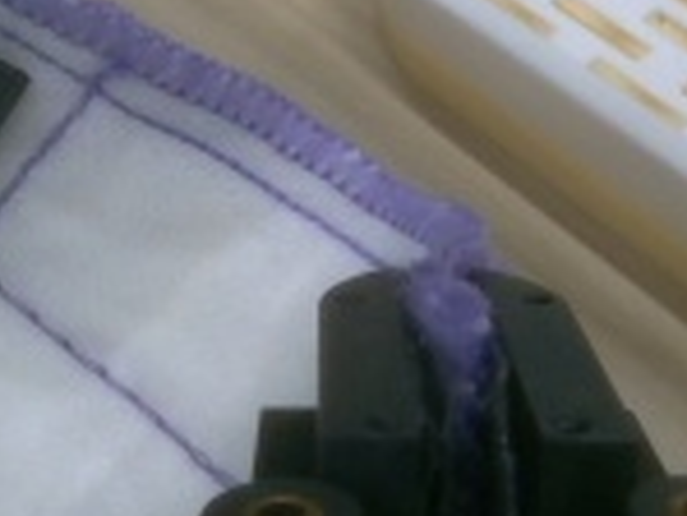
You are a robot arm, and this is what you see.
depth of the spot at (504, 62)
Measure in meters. 0.178 m
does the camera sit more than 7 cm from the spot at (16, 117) Yes
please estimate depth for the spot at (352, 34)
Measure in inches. 8.3 in
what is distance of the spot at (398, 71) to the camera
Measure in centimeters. 20.6 cm
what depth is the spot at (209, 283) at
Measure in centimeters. 11.5 cm
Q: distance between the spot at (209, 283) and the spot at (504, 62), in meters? 0.086 m
